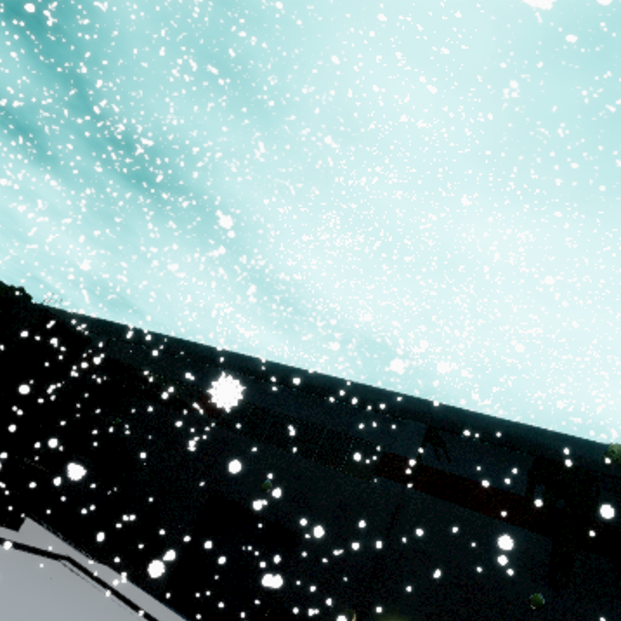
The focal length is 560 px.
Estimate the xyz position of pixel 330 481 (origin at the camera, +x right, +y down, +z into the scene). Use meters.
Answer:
(0.95, 6.93, 22.73)

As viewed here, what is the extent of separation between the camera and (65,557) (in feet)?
78.7

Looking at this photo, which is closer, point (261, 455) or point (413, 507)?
point (413, 507)

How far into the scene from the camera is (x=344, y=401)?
955 inches

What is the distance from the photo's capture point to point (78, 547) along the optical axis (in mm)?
27480

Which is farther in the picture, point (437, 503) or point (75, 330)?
point (75, 330)

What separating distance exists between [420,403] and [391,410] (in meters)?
1.29

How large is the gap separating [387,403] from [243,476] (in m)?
7.23

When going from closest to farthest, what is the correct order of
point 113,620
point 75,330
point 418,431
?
point 113,620
point 418,431
point 75,330

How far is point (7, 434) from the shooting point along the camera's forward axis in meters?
22.7

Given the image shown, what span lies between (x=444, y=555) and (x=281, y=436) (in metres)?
9.04

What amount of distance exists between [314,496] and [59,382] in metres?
12.0

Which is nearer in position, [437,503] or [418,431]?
[437,503]

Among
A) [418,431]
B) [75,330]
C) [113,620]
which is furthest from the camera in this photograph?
[75,330]

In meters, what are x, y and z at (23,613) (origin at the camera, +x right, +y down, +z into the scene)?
(-7.45, 8.01, 15.81)

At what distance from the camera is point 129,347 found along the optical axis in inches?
1353

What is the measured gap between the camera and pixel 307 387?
25668mm

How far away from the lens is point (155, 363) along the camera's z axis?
32347mm

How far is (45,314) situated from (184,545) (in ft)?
37.8

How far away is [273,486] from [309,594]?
15.1ft

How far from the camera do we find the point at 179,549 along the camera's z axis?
2461cm

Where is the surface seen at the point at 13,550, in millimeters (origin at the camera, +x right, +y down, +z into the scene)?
(-10802, 8881, 22017)

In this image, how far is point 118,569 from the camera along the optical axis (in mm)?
25355
